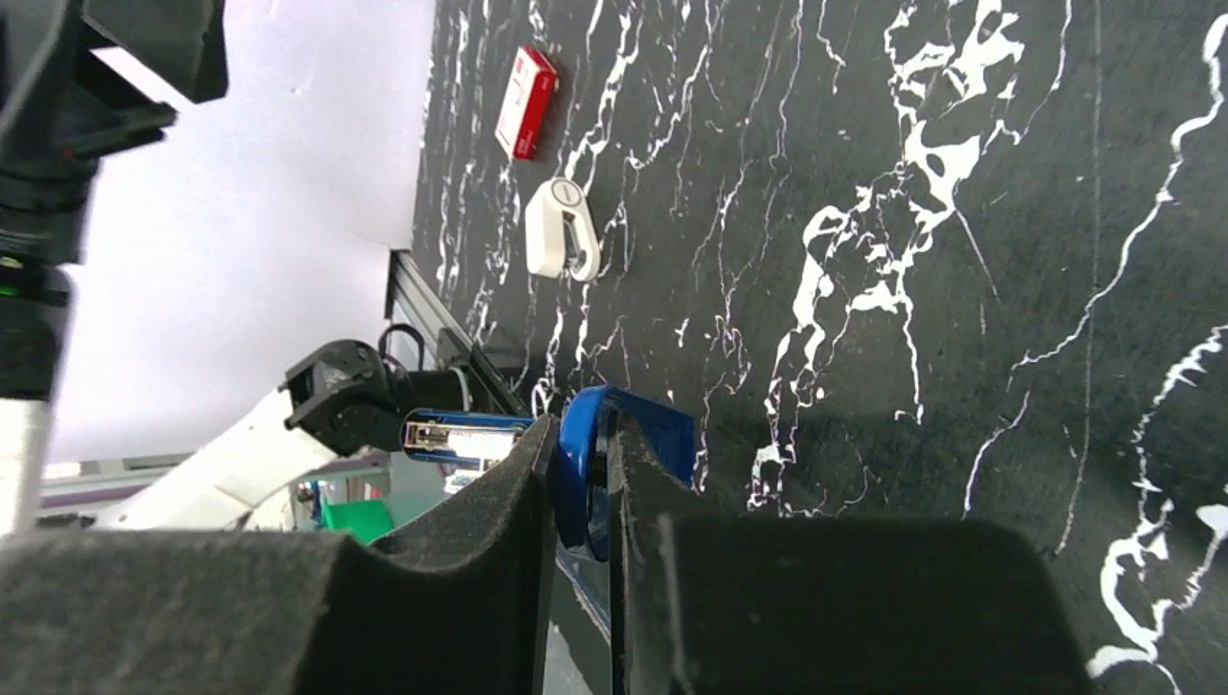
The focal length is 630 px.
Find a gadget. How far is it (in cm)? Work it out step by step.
Pixel: (562, 230)
Opposite edges: (524, 229), (594, 229)
Apparent size = 594 - 524 = 70 px
Real size ~ 4.3 cm
Distance = focal length * real size / apparent size = 630 * 4.3 / 70 = 38.7 cm
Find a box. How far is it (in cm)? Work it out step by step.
Pixel: (526, 99)
Opposite edges: (511, 158), (541, 54)
Apparent size = sqrt((541 - 511)**2 + (158 - 54)**2) = 108 px
Real size ~ 7.5 cm
Distance = focal length * real size / apparent size = 630 * 7.5 / 108 = 43.8 cm
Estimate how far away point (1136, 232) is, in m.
0.17
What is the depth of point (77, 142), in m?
0.29
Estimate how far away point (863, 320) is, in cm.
23.7
